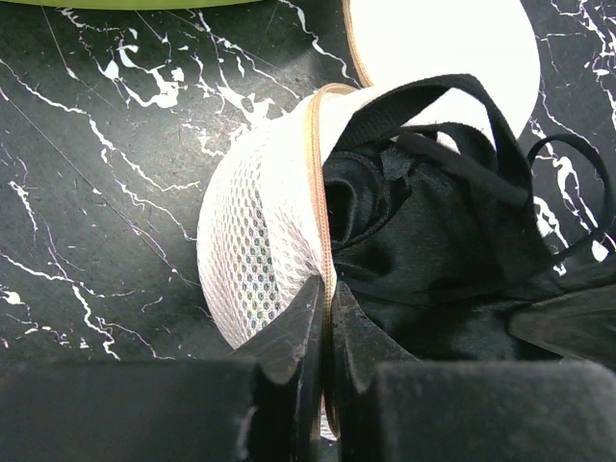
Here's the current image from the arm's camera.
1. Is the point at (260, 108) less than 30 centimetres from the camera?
yes
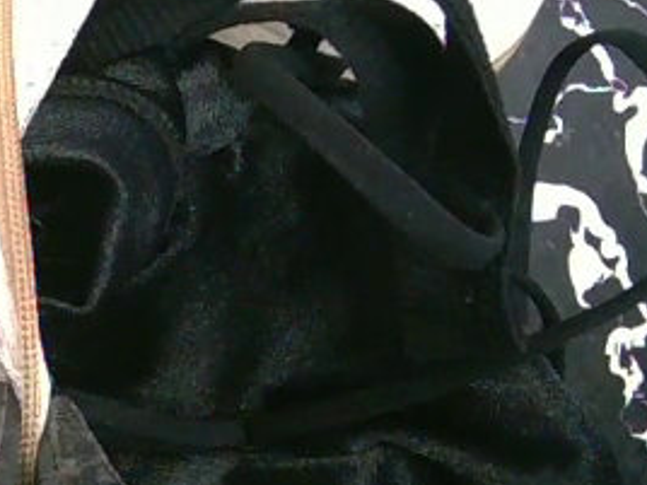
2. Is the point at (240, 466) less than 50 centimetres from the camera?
yes
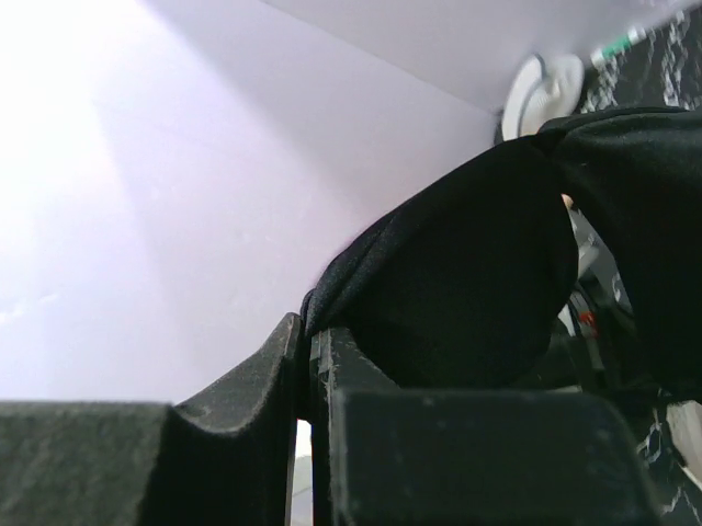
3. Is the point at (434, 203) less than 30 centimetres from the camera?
yes
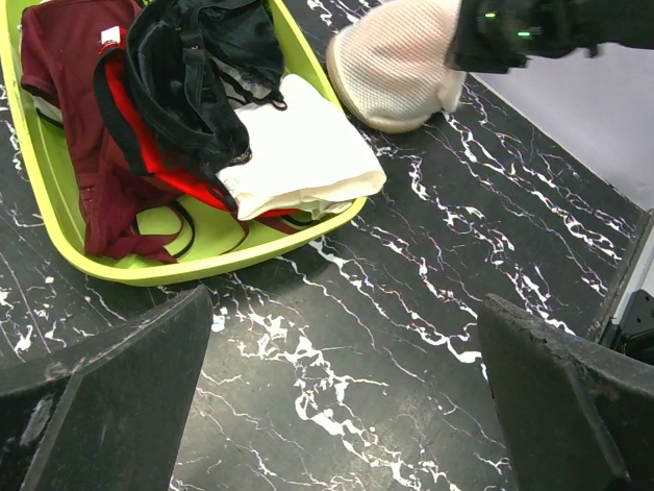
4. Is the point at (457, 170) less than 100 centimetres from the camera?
yes
